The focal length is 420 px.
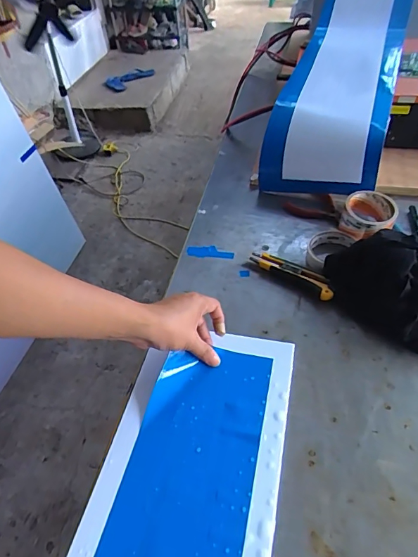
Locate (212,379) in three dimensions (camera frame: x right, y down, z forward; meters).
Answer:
(0.004, 0.134, 0.561)

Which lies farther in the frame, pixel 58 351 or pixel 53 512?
pixel 58 351

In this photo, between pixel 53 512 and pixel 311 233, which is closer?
pixel 311 233

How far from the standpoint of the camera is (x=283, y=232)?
0.76 m

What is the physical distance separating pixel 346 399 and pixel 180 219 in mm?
1577

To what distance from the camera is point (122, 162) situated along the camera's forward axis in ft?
7.74

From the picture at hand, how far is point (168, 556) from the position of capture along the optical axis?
42.4 centimetres

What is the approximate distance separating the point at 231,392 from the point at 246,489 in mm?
119

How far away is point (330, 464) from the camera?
0.48 meters

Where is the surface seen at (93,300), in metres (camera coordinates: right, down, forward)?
(-0.124, 0.024, 0.449)

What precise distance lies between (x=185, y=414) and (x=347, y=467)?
7.71 inches

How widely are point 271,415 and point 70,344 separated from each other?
1.17 m

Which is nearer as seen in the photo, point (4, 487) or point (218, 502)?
point (218, 502)

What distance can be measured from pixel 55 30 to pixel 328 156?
1.79m

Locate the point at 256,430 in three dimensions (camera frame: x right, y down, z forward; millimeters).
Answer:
(57, 181, 507)

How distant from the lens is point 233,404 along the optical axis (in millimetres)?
534

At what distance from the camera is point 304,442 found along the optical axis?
1.647 ft

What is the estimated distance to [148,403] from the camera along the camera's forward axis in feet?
1.72

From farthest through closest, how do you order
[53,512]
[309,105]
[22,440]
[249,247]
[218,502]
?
[22,440], [53,512], [309,105], [249,247], [218,502]

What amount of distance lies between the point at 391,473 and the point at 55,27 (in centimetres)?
225.7

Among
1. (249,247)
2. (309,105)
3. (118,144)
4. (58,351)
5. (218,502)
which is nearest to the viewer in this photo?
(218,502)

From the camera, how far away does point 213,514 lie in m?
0.45

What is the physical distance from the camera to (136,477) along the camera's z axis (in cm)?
47.6
